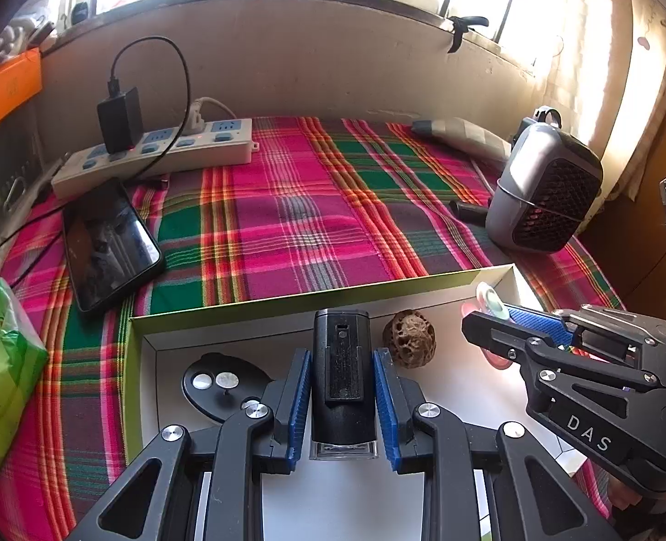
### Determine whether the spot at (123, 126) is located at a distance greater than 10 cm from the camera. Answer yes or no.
Yes.

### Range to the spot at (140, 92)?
27.7 cm.

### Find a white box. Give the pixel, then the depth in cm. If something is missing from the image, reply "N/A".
(295, 301), 13.3 cm

